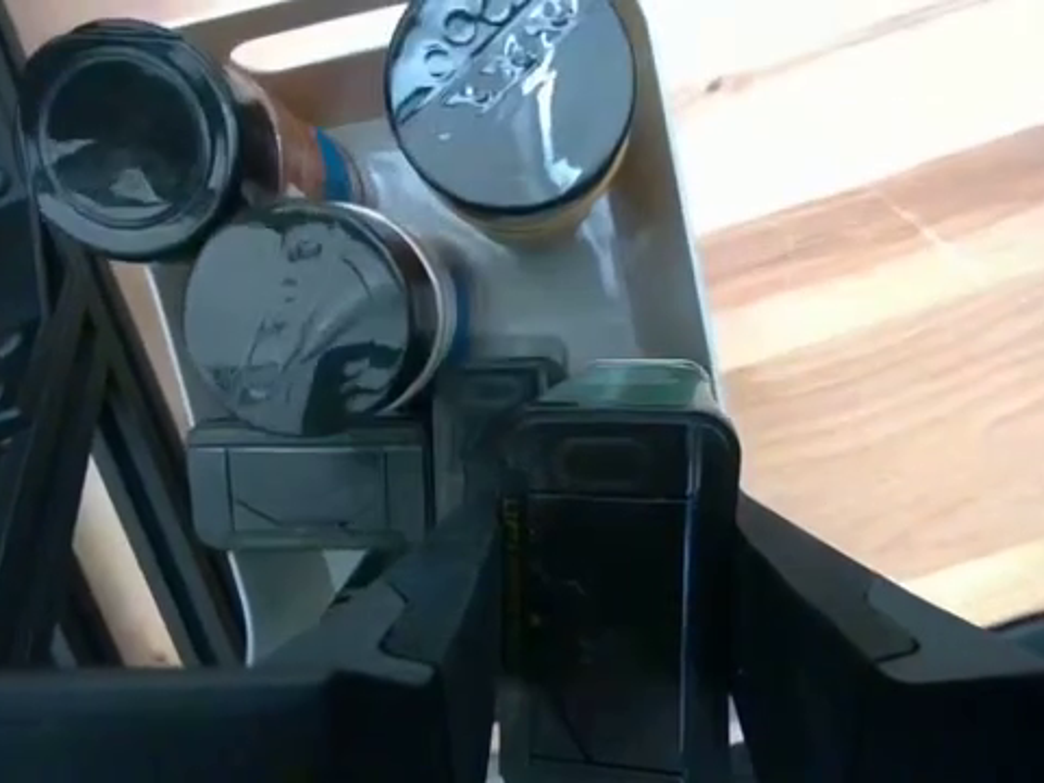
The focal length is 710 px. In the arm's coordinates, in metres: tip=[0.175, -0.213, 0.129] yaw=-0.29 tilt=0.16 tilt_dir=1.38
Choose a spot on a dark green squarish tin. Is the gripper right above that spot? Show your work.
Dark green squarish tin: pixel (603, 547)
Spot straight below the gripper: (596, 520)
Offset right in the picture ≈ 0.000 m
Offset up in the picture ≈ 0.003 m
Picture right, in the arm's axes = (cos(yaw), sin(yaw)) = (cos(-0.29), sin(-0.29)) = (0.958, -0.286)
Picture up, in the arm's axes = (-sin(yaw), cos(yaw)) = (0.286, 0.958)
Move = offset right · picture right + offset up · picture up = 0.000 · (0.958, -0.286) + 0.003 · (0.286, 0.958) = (0.001, 0.003) m
New position = tip + move = (0.175, -0.213) + (0.001, 0.003) = (0.176, -0.210) m
Distance to move = √(0.001² + 0.003²) = 0.003 m
Lined up (within 0.02 m)? 0.003 < 0.02, so yes
